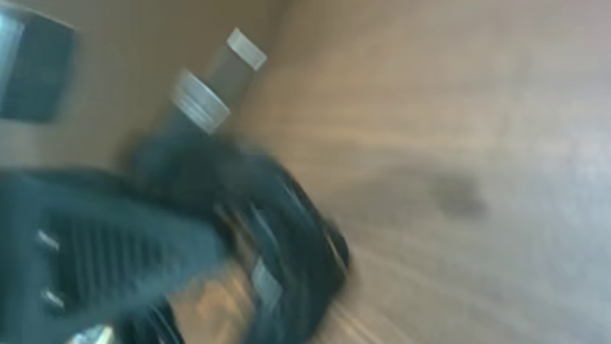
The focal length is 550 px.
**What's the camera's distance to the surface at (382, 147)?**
Around 488 mm.

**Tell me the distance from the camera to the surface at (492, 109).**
Around 380 mm.

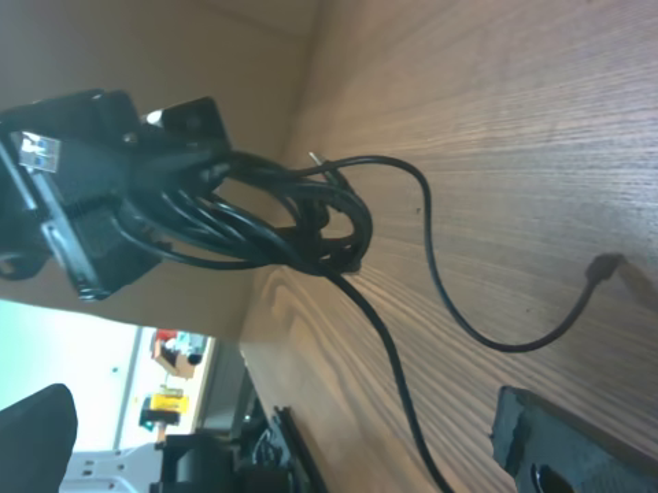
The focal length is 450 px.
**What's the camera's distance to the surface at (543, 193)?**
Around 280 mm.

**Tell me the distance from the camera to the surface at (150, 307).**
Around 923 mm.

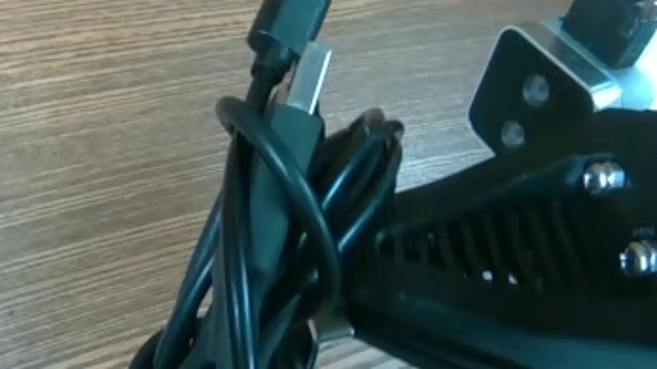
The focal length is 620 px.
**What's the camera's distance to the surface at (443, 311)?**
Around 115 mm.

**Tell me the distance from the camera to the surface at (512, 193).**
Around 130 mm.

